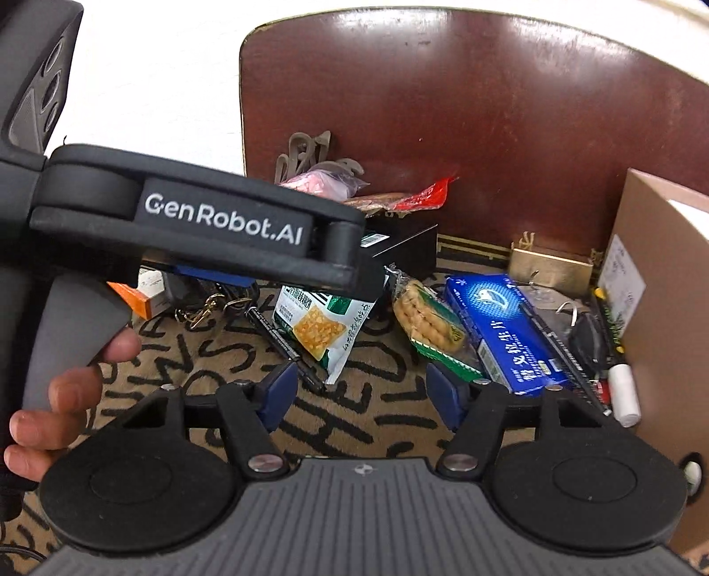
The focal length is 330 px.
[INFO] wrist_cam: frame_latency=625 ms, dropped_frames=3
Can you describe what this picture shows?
A hand-held black gripper faces a cluttered patterned surface with snack packets, a blue box, pens and other small items, with a dark brown board behind and a cardboard box on the right.
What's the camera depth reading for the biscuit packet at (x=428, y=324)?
The camera is 0.184 metres from the biscuit packet at (x=428, y=324).
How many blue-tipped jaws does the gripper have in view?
Two
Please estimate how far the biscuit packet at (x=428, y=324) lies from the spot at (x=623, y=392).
It's about 0.137 metres.
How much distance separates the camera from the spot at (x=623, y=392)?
Depth: 0.151 metres.
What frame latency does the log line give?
625 ms
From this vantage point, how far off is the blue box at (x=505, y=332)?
The blue box at (x=505, y=332) sits about 0.193 metres away.
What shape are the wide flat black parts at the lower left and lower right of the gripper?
Round
